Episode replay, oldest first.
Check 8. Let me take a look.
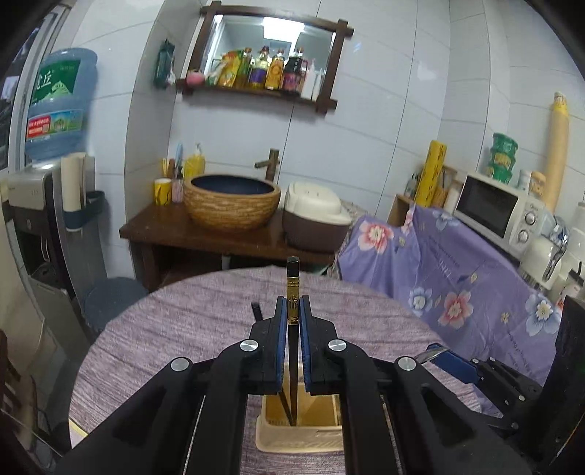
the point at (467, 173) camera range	30.9 inches
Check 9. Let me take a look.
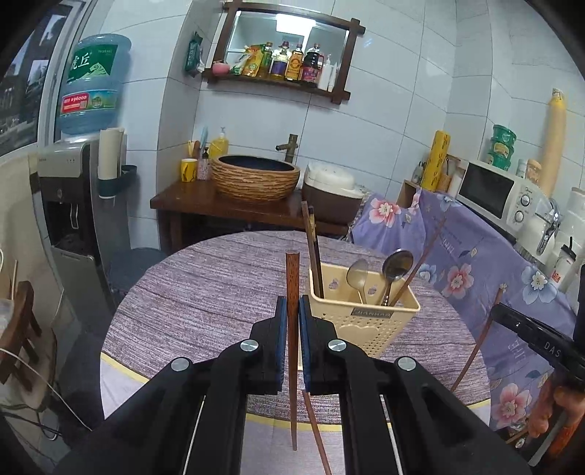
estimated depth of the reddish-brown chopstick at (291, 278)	4.5 inches
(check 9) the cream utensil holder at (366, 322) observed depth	9.6 inches
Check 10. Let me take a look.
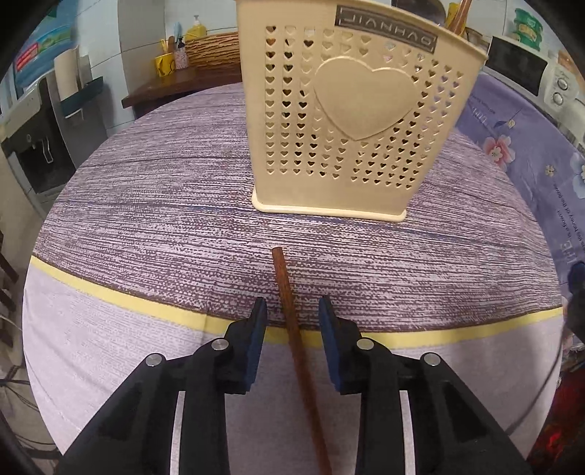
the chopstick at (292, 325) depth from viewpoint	4.8 inches
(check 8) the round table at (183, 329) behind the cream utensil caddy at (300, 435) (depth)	8.4 inches
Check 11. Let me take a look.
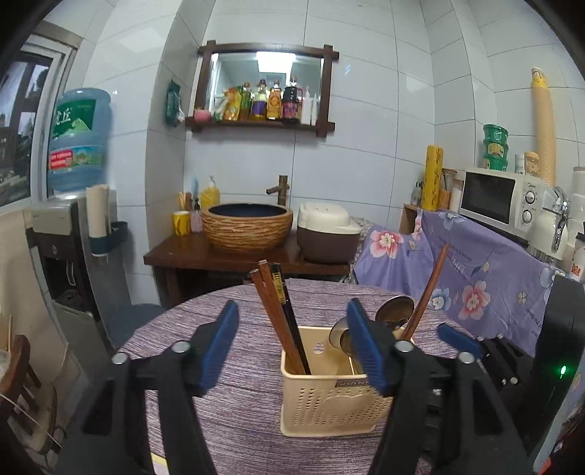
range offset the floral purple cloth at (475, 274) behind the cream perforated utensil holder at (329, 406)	18.0 inches
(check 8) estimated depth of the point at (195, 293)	18.0 inches
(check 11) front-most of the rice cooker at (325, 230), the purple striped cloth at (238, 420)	The purple striped cloth
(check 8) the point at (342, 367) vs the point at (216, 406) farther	The point at (342, 367)
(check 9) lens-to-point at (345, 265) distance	23.1 inches
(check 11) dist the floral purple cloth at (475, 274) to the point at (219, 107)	52.5 inches
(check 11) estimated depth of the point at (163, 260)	28.8 inches
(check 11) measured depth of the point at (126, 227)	26.8 inches
